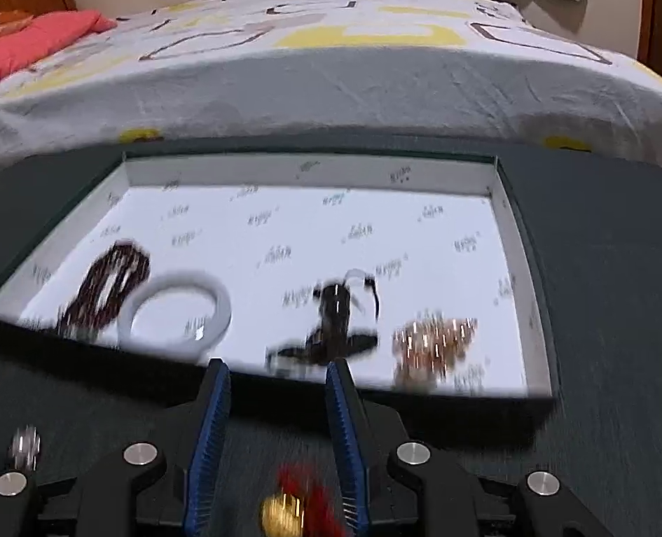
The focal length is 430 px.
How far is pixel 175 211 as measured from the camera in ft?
1.099

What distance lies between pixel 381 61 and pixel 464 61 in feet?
0.329

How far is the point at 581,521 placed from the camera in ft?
0.187

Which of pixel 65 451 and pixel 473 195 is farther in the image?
pixel 473 195

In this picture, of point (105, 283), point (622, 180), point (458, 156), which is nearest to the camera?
point (105, 283)

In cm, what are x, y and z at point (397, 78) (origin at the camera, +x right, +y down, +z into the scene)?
(8.3, -22.3, 47.4)

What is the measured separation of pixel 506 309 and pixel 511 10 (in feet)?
4.934

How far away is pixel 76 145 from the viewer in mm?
566

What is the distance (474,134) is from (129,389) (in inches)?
17.91

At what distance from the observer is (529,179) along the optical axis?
1.222ft

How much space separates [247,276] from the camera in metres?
0.267

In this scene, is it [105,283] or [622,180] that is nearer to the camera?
[105,283]

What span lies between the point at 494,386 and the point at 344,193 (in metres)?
0.195

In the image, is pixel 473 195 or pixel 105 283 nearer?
pixel 105 283

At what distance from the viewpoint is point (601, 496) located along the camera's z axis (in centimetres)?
14.6

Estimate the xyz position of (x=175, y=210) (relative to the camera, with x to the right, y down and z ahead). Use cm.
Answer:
(-12.6, -4.8, 33.5)

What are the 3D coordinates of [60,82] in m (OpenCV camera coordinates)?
(-0.457, -0.325, 0.589)

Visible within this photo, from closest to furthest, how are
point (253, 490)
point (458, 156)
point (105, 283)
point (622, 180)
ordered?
point (253, 490)
point (105, 283)
point (458, 156)
point (622, 180)

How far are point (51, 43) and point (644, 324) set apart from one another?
163.6 cm

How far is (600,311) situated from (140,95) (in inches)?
23.35

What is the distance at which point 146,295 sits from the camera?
0.252 m

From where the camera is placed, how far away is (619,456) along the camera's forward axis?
0.523 feet

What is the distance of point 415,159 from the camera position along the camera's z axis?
0.320 m
